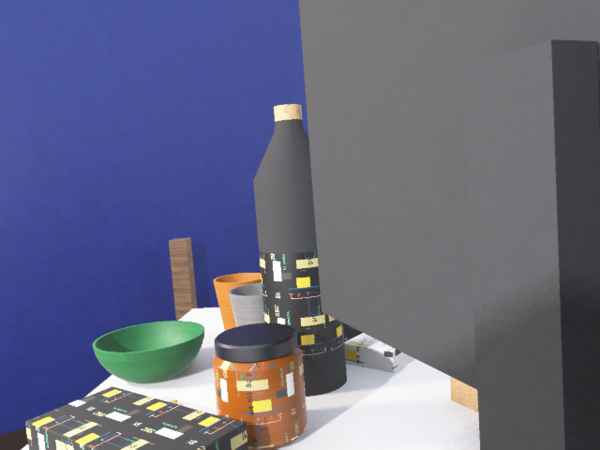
Between the spot at pixel column 6, row 247 and the jar at column 262, row 382, what's the distance, in centimetres? Answer: They're about 246.5 cm apart.
Tell me how far into the scene the bowl at column 151, row 360 sits, measured from the camera. Report lengths in centimetres. Answer: About 63.0 cm.
Find the real distance, not the image one, between the spot at pixel column 278, row 262 and the bowl at column 151, row 360. Report lengths in centimetres. Answer: Close to 19.3 cm.
How far is the bottle at column 295, row 253 away from the spot at pixel column 112, row 408, in centimetres? Answer: Somewhere around 22.5 cm.
Let me know whether the spot at pixel column 402, row 365 is farther from the camera than 97 cm. Answer: Nope
